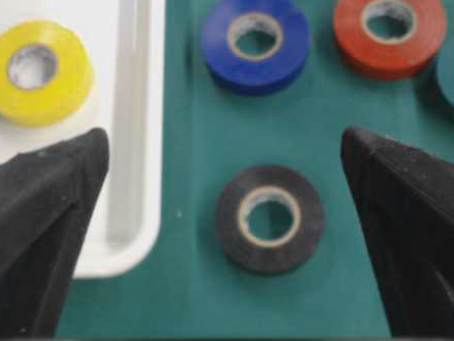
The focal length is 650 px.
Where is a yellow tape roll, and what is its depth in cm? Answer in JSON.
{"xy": [36, 77], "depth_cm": 44.8}
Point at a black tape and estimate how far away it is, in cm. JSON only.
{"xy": [256, 183], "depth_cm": 40.3}
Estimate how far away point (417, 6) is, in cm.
44.0
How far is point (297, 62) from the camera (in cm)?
43.3
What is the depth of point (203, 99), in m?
0.447
